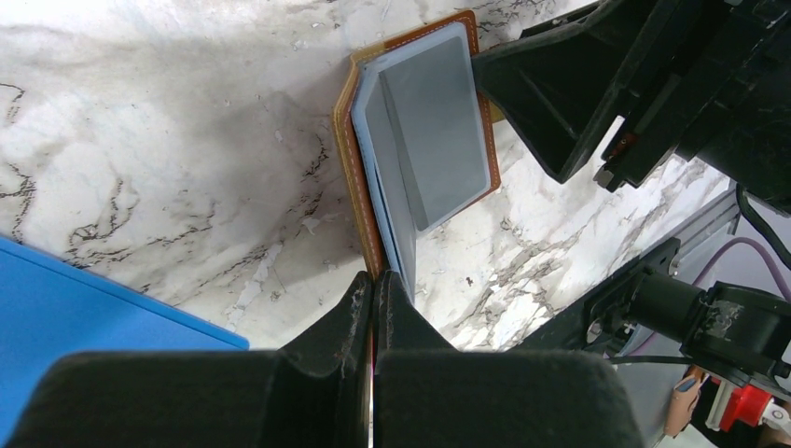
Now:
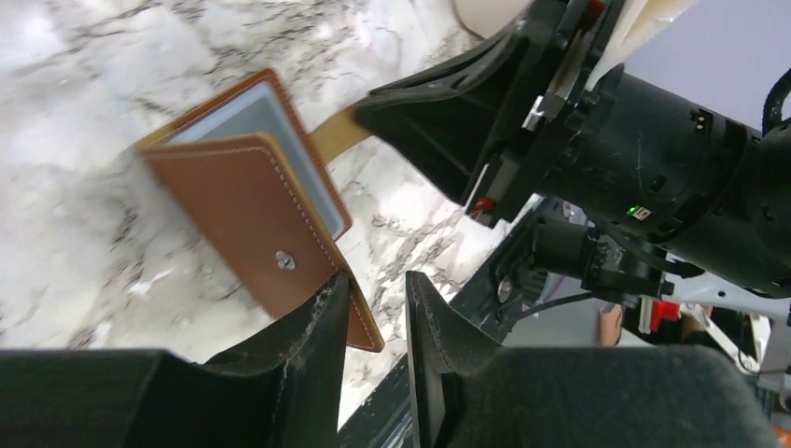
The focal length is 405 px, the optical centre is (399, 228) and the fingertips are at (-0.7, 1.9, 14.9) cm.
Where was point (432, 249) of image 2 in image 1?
[541, 267]
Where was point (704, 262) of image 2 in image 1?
out of view
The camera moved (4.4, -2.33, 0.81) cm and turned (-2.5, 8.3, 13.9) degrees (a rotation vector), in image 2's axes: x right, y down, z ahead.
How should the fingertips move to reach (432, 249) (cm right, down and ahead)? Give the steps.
Match in image 1: (541, 267)
Lens distortion: small
Corrected for the turn = (541, 267) rotated by (2.5, -8.3, -13.9) degrees = (481, 221)
Parallax in x = 481 - 432 = 49 px
Pixels from centre = 481 - 399 = 82 px
Depth = (focal length × move right - pixels from centre × move ahead) / parallax = (405 × 4.4 - 82 × 0.81) / 49 = (1782 - 66.42) / 49 = 1715.58 / 49 = 35.0 cm
Right of the camera = (x - centre x) × depth / focal length = (432 - 399) × 35.0 / 405 = 2.9 cm
Down from the camera = (y - centre y) × depth / focal length = (249 - 228) × 35.0 / 405 = 1.8 cm
Offset = (right, down, depth) - fingertips = (2.9, 1.8, 35.0) - (-0.7, 1.9, 14.9) = (3.6, -0.1, 20.1) cm
Between the fingers? no
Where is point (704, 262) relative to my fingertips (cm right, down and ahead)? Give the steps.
Match in image 1: out of view, so can't triangulate
Depth by eye ≈ 15.9 cm
Right of the camera = (x - centre x) × depth / focal length = (704 - 399) × 15.9 / 405 = 12.0 cm
Down from the camera = (y - centre y) × depth / focal length = (262 - 228) × 15.9 / 405 = 1.3 cm
Offset = (right, down, depth) - fingertips = (12.0, 1.3, 15.9) - (-0.7, 1.9, 14.9) = (12.7, -0.6, 1.0) cm
Between the fingers? no
